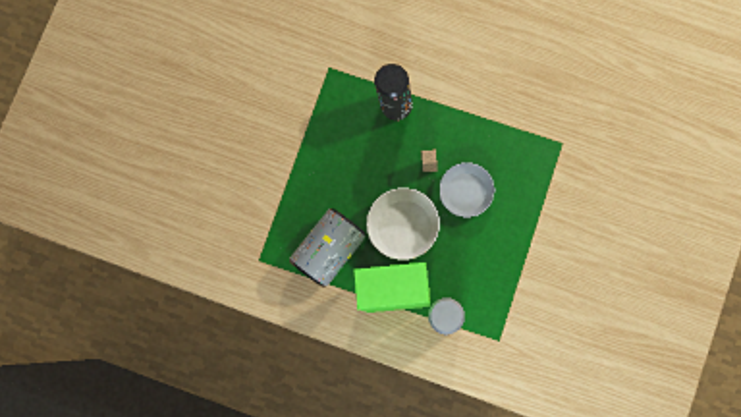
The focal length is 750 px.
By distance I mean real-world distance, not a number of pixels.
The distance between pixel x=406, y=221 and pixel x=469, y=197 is 11.2 cm.
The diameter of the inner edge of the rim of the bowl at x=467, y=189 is 8.8 cm.
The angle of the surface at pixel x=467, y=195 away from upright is 90°.
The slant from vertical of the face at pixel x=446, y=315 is 90°.
